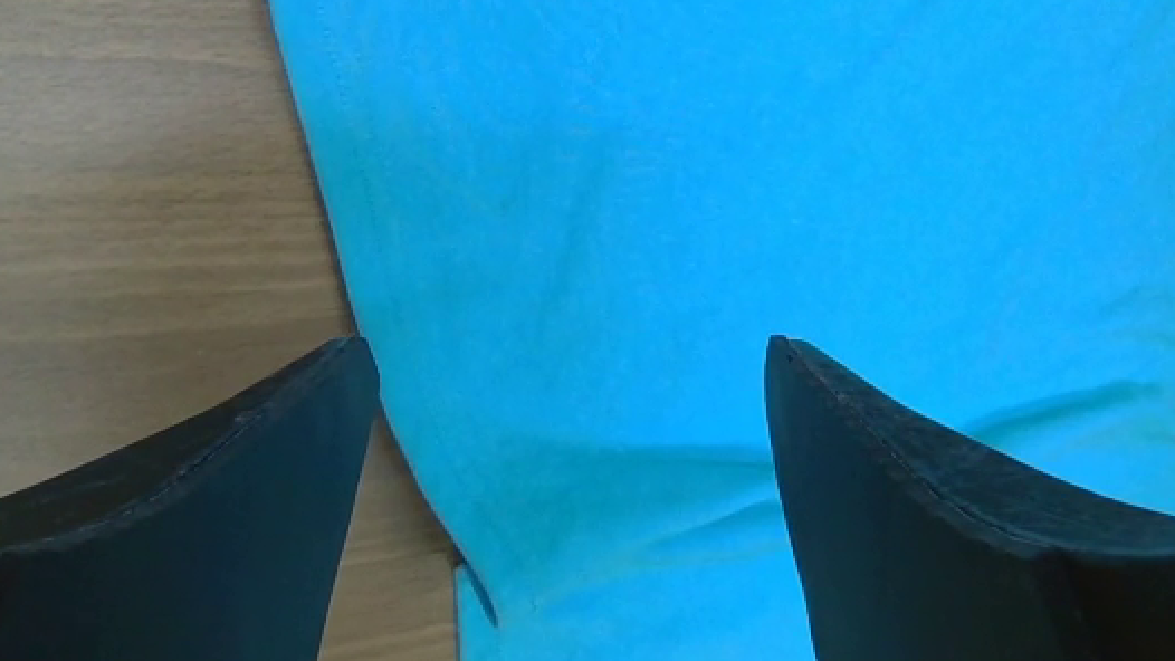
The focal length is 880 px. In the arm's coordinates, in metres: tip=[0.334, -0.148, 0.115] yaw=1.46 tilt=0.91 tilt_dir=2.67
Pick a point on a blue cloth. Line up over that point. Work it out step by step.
Blue cloth: at (876, 36)
Going straight down, the gripper lands at: (428, 298)
Offset right in the picture ≈ 0.154 m
Offset up in the picture ≈ 0.083 m
Picture right, in the arm's axes = (cos(yaw), sin(yaw)) = (cos(1.46), sin(1.46)) = (0.111, 0.994)
Picture up, in the arm's axes = (-sin(yaw), cos(yaw)) = (-0.994, 0.111)
Move = offset right * picture right + offset up * picture up = 0.154 * (0.111, 0.994) + 0.083 * (-0.994, 0.111) = (-0.065, 0.162) m
Goal = tip + move = (0.334, -0.148) + (-0.065, 0.162) = (0.269, 0.014) m
Distance to move = sqrt((-0.065)^2 + 0.162^2) = 0.175 m
Lined up already (within 0.02 m)? 0.175 >= 0.02, so no
